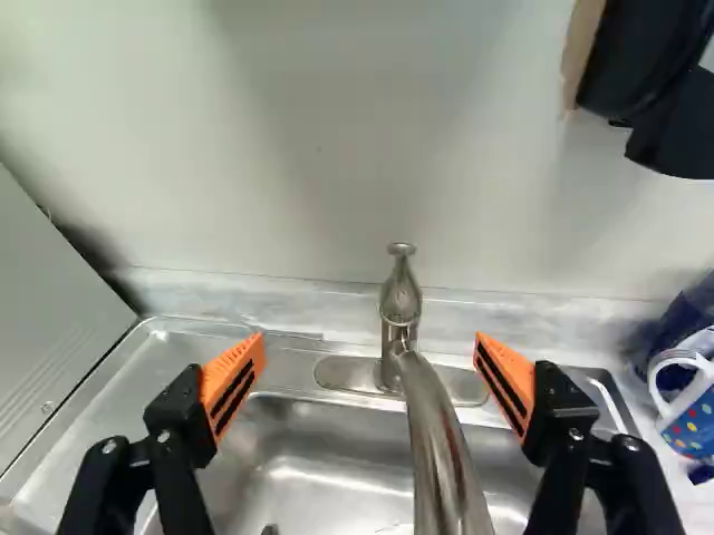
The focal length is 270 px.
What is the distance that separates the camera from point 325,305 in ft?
1.473

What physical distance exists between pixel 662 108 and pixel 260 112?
33.6 centimetres

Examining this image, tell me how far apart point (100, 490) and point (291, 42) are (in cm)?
32.7

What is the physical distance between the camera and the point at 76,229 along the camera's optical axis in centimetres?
44.7

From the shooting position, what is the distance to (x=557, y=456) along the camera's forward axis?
0.096 metres

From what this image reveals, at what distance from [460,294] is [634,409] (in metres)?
0.276

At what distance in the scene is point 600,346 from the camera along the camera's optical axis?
0.402 meters

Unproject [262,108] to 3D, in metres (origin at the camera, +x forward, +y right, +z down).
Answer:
(0.282, -0.112, -0.182)

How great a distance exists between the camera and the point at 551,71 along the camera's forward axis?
0.745 ft

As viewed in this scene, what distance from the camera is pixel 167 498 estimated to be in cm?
8.3

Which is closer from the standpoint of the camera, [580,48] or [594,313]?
[580,48]

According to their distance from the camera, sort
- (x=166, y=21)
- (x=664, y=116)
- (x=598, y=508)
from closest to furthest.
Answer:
1. (x=664, y=116)
2. (x=166, y=21)
3. (x=598, y=508)

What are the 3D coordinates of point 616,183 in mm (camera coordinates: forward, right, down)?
(276, 264, -101)

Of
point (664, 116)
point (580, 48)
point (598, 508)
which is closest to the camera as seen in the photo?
point (664, 116)

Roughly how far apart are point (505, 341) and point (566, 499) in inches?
15.05

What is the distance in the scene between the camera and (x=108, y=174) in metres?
0.365

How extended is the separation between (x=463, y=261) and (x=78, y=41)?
1.667 feet

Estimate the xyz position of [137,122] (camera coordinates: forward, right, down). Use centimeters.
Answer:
(30.9, -27.3, -18.7)

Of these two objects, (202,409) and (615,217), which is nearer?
(202,409)

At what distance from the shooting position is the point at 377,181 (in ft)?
1.047

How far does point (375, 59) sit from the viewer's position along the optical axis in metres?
0.240

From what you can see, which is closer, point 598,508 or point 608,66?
point 608,66

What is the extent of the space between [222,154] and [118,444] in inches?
12.66
